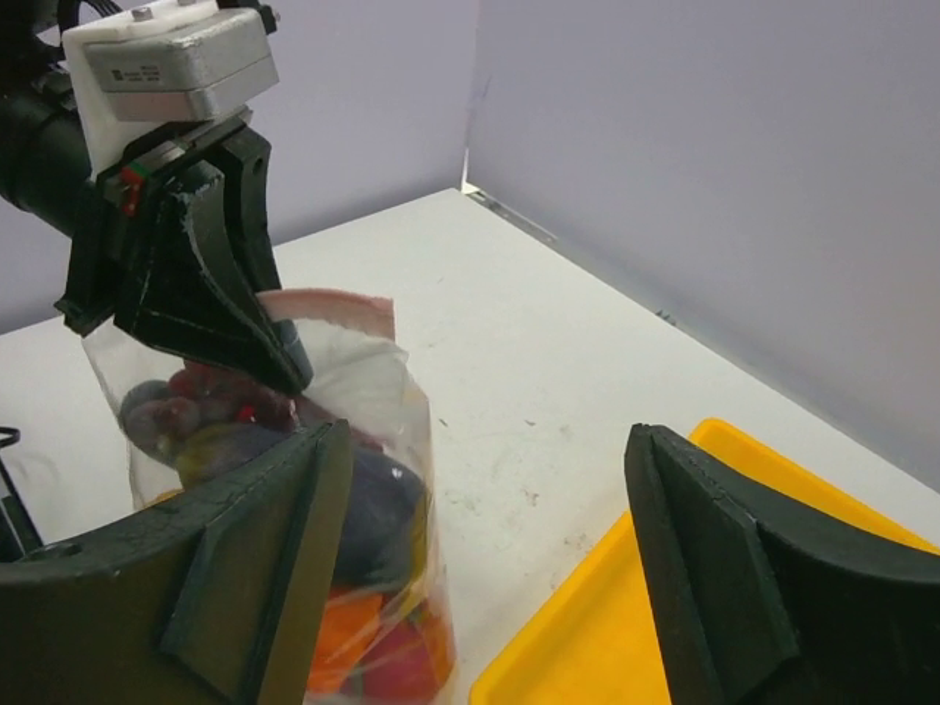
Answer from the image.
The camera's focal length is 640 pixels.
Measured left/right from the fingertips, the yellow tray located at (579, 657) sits 2.6 inches right.
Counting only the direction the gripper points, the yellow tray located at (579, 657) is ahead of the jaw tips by 2.1 inches.
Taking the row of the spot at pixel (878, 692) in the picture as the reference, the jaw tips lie above it.
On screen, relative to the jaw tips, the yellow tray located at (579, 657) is lower.
